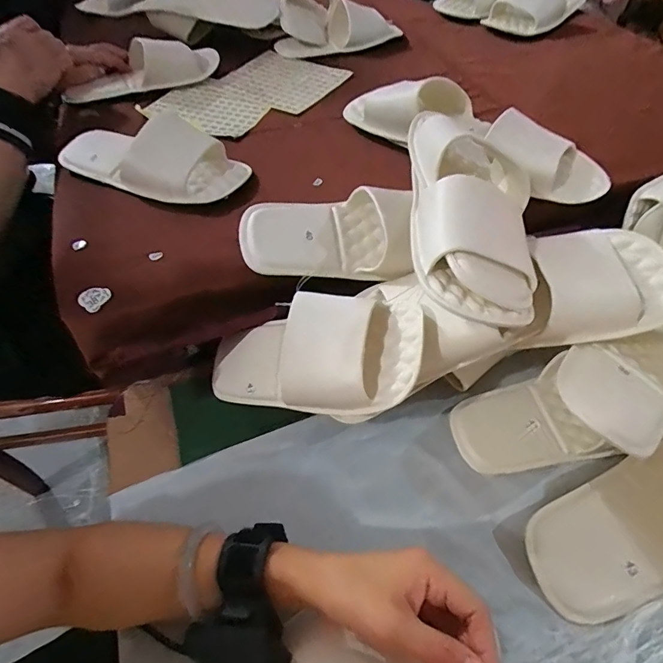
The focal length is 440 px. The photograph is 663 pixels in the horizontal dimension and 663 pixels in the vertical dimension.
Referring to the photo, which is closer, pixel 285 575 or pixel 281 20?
pixel 285 575

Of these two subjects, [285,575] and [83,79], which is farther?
[83,79]

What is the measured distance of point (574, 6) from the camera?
0.837 m

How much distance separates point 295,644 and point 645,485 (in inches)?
12.13

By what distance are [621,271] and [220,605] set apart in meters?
0.418

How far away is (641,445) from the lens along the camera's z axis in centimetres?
33.3

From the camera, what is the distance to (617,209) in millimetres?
507

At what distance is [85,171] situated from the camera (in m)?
0.536

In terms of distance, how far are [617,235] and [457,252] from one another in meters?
0.205

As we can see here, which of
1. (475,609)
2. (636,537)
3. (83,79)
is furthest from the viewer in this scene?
(83,79)

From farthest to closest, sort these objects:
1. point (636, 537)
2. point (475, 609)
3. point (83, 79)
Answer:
point (83, 79), point (636, 537), point (475, 609)

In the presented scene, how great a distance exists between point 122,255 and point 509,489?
45.3 centimetres

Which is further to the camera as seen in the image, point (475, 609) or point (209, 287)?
point (209, 287)

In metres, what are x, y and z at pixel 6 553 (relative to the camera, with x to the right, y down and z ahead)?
(-0.229, 0.157, 0.308)

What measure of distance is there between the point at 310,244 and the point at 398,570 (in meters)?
0.293

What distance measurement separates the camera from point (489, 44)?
0.758 metres

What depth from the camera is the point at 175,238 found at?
17.91 inches

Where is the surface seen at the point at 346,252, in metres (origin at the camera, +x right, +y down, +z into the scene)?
(0.015, -0.080, 0.439)

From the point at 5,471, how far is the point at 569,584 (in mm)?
1161

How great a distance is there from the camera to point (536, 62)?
72.1cm

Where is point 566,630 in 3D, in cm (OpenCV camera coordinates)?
(17.7, 22.5, 32.8)

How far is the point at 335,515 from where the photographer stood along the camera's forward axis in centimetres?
39.9

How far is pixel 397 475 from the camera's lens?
415mm
